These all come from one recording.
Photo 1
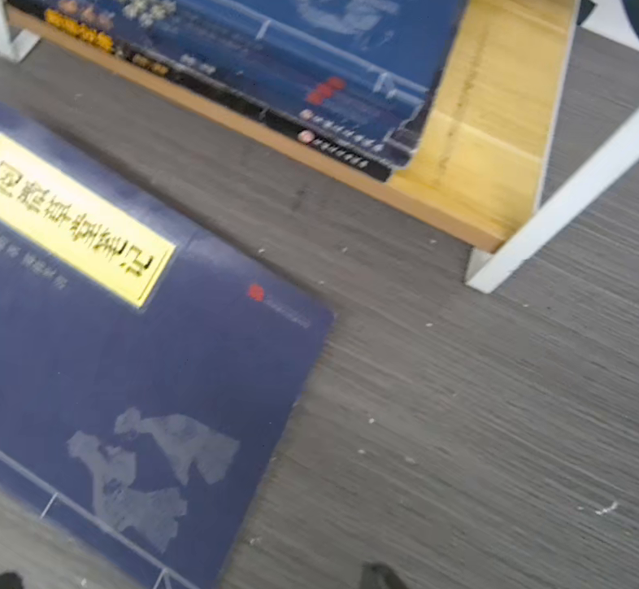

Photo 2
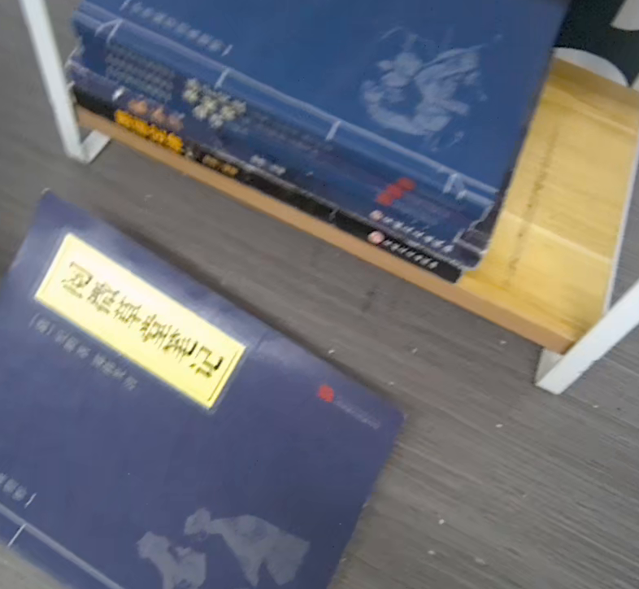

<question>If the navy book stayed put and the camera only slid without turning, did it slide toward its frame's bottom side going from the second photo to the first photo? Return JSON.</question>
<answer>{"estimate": "yes"}</answer>
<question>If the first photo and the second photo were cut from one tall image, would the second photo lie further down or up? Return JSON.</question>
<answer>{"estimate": "up"}</answer>
